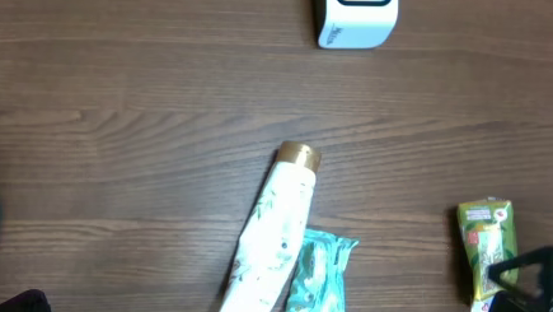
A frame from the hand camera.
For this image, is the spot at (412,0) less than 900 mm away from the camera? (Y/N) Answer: Y
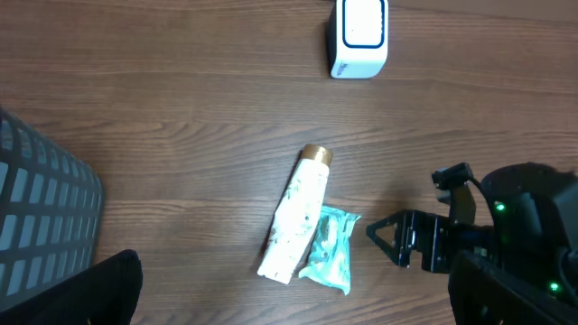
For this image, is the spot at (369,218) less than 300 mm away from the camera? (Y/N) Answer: N
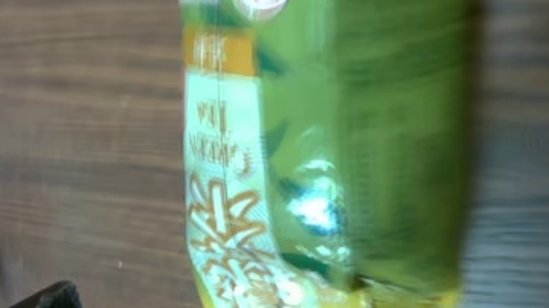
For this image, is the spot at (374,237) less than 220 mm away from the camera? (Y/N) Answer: Y
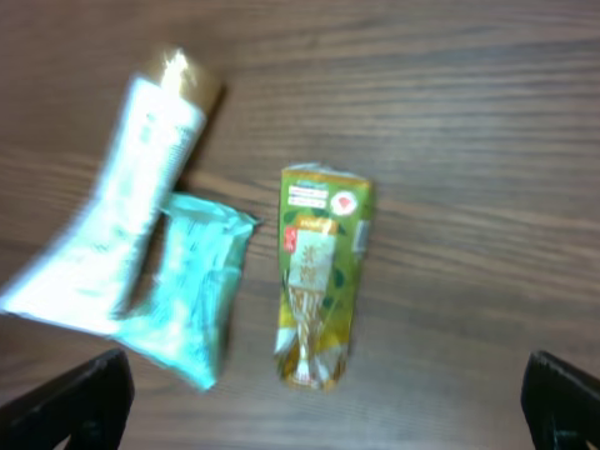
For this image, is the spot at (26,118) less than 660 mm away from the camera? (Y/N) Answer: Y
